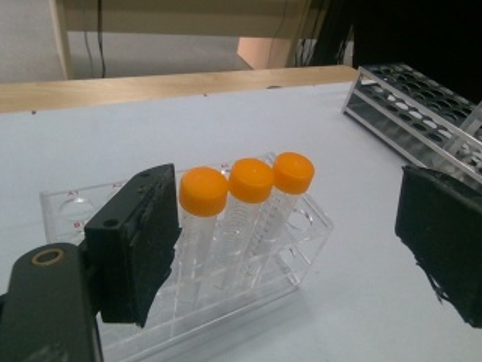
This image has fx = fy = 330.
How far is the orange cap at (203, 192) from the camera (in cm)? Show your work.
Actual size ≈ 2.1 cm
Endpoints: (203, 168), (203, 216)
Size in the image = 216 - 168 = 48 px
Distance = focal length * actual size / size in the image = 330 * 2.1 / 48 = 14.4 cm
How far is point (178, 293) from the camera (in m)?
0.185
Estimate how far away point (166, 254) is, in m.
0.088
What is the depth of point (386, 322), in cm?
24.7
